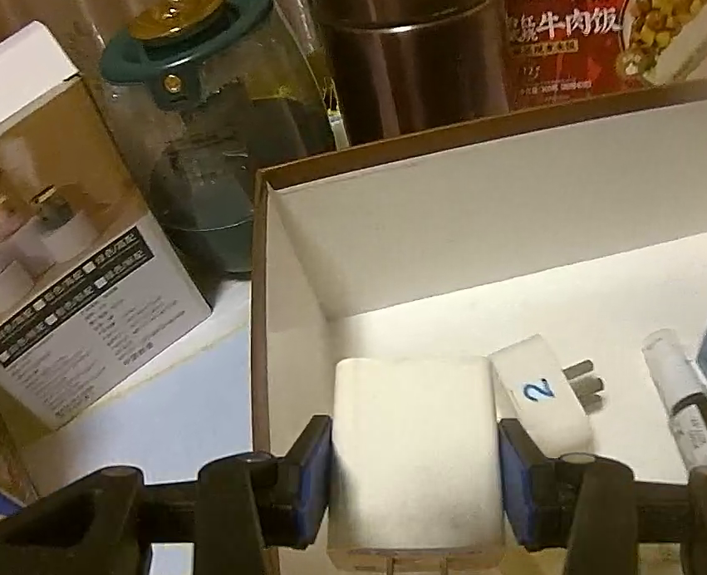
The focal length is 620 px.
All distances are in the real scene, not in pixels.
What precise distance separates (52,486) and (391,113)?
0.297 metres

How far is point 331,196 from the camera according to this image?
28.8 cm

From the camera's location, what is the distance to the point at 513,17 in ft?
1.255

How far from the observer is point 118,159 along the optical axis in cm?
28.7

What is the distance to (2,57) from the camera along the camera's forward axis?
0.280 meters

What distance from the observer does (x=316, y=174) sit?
0.915 feet

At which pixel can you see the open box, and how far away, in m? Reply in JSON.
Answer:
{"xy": [300, 252], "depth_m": 0.313}

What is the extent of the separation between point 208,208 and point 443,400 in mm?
233

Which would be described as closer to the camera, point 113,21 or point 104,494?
point 104,494

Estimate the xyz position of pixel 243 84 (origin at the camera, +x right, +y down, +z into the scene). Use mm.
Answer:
(-59, -104, 305)

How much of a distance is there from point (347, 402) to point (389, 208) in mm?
170

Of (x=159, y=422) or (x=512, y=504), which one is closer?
(x=512, y=504)

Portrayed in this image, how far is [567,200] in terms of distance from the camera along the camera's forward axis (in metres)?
0.302

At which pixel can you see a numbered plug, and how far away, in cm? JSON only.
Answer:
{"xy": [545, 398], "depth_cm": 24.8}

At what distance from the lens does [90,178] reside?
282mm

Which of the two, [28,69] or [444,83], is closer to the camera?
[28,69]

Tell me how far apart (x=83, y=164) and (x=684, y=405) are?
0.307m

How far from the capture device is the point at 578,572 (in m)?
0.066

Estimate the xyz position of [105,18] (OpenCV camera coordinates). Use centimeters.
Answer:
(-48.6, -50.7, 104.1)
